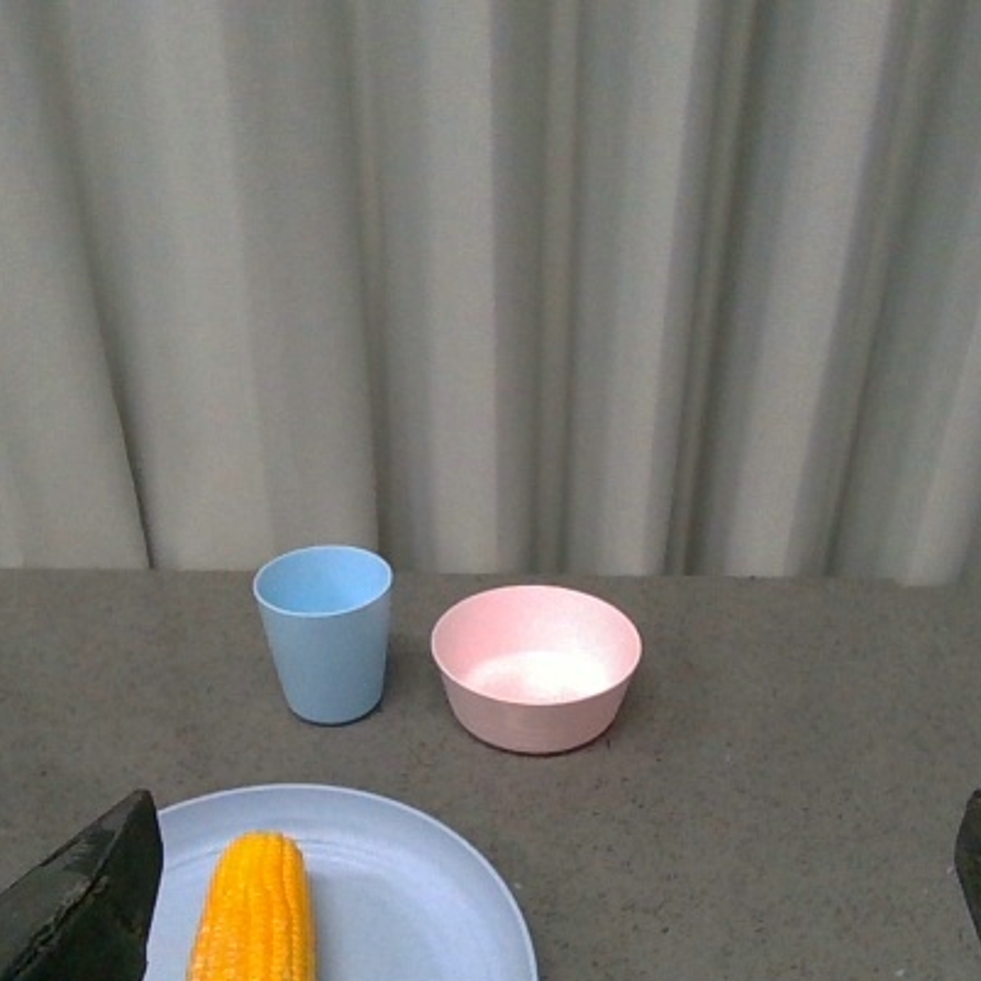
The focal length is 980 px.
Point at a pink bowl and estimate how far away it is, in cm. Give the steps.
Pixel: (538, 660)
Endpoints: (440, 669), (633, 669)
Size in pixels = 633 − 440 = 193 px
Real size ≈ 11.3 cm
Distance from the camera = focal length × real size ÷ size in pixels = 980 × 11.3 ÷ 193 = 57.4 cm
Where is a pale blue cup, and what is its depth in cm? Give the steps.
Pixel: (320, 579)
Endpoints: (323, 547), (323, 723)
Size in pixels = 723 − 547 = 176 px
Real size ≈ 10.5 cm
Distance from the camera = focal length × real size ÷ size in pixels = 980 × 10.5 ÷ 176 = 58.5 cm
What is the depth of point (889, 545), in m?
0.72
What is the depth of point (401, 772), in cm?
52.9
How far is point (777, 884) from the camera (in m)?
0.46
